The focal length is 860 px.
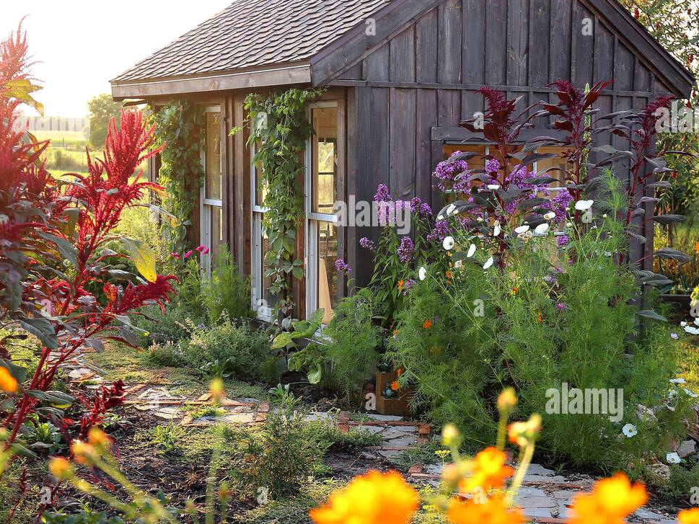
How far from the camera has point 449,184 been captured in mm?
6774

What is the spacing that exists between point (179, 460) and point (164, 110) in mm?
6248

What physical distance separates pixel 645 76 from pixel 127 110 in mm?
6538

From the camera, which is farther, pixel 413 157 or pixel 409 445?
pixel 413 157

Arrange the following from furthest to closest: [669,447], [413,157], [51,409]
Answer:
[413,157]
[669,447]
[51,409]

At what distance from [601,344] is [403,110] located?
302cm

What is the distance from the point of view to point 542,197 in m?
6.08

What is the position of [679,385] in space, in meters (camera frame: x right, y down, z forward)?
(2.16, 0.81, 5.57)

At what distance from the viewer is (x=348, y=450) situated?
5294mm

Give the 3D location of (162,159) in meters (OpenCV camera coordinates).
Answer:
(-2.27, -1.24, 10.49)

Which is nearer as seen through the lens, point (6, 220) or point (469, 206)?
point (6, 220)

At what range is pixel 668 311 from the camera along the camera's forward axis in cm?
597

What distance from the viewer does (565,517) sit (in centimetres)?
410

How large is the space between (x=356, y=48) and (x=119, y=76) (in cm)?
548

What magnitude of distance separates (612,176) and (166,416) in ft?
11.0

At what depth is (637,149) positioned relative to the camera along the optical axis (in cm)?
654

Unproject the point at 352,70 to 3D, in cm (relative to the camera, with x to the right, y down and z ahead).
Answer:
(2, -152, 683)

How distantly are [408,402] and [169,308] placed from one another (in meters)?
3.76

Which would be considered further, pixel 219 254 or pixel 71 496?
pixel 219 254

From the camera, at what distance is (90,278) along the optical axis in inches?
146

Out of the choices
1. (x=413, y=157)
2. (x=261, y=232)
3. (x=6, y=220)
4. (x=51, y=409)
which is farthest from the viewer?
(x=261, y=232)

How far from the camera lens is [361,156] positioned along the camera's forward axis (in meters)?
6.92

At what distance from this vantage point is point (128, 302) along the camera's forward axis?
3.63 m
